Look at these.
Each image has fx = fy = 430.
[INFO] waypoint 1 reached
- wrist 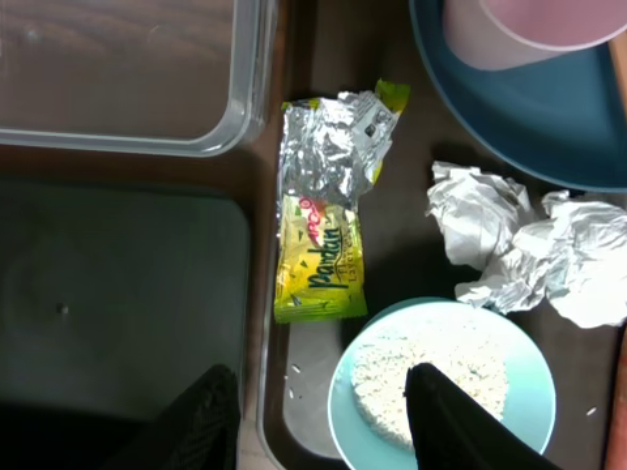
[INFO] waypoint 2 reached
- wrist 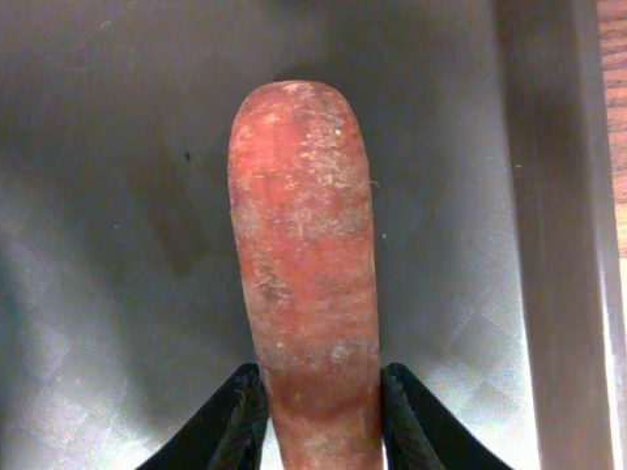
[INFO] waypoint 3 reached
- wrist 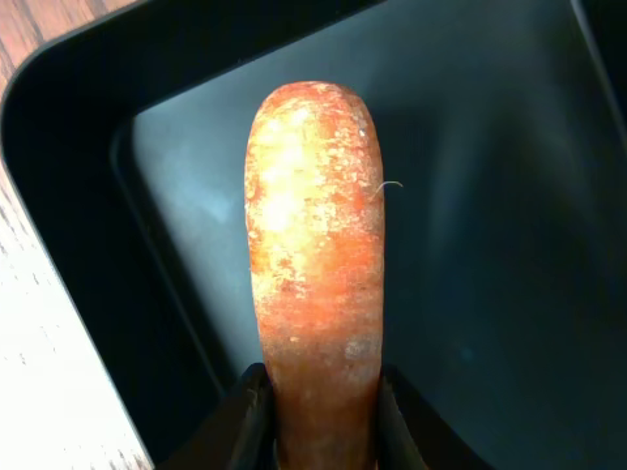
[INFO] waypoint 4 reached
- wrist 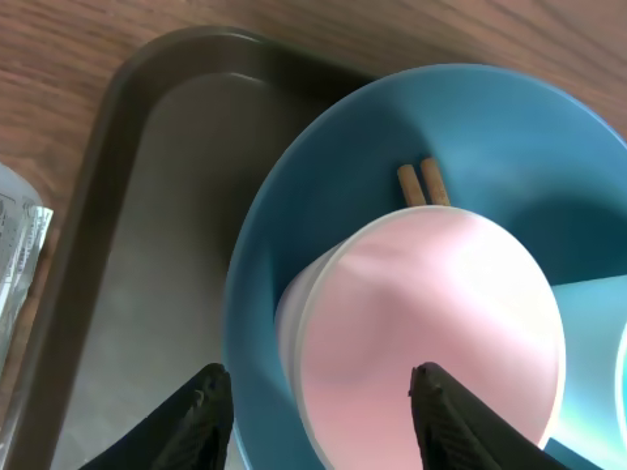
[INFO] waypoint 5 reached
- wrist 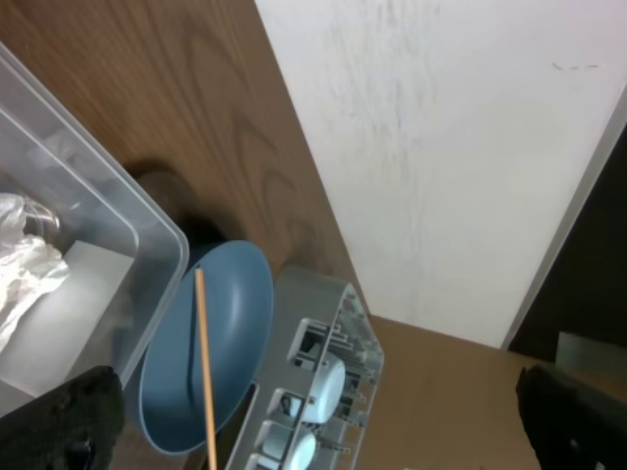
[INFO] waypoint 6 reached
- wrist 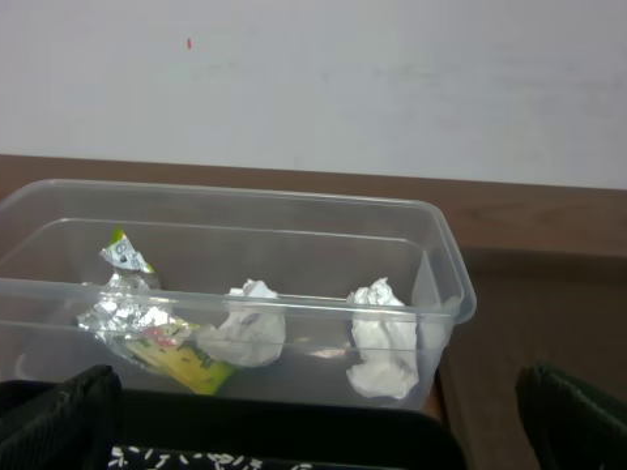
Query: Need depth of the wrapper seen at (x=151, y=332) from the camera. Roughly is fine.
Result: 26 centimeters or so.
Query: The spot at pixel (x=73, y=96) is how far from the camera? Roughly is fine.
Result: The camera is 59 centimeters from the spot at pixel (x=73, y=96).
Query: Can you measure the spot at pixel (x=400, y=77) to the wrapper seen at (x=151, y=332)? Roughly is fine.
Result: It comes to 45 centimeters.
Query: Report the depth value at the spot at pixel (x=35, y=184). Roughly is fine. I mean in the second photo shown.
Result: About 10 centimeters from the camera.
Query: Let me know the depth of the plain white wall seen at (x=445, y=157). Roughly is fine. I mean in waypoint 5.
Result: Around 54 centimeters.
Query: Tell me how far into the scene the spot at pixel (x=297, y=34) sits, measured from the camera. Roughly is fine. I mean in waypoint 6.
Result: Roughly 53 centimeters.
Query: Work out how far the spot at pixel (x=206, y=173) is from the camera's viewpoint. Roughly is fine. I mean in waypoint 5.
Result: Somewhere near 42 centimeters.
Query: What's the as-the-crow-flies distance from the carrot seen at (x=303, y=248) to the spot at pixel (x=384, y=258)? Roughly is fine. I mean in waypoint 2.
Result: 3 centimeters or so.
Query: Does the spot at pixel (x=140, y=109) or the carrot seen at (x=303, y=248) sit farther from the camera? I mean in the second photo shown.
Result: The spot at pixel (x=140, y=109) is deeper.
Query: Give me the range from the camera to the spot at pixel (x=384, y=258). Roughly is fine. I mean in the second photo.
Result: That's 10 centimeters.
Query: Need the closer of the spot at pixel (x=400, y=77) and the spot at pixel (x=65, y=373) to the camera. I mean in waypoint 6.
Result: The spot at pixel (x=65, y=373).
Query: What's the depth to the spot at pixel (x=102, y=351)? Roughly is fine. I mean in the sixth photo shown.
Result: Looks like 27 centimeters.
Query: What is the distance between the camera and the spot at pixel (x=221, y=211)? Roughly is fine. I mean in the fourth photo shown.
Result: Maybe 18 centimeters.
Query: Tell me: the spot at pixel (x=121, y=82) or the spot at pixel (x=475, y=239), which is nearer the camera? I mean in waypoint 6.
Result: The spot at pixel (x=475, y=239) is nearer the lens.
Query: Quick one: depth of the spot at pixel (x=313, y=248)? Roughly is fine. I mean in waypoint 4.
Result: That's 18 centimeters.
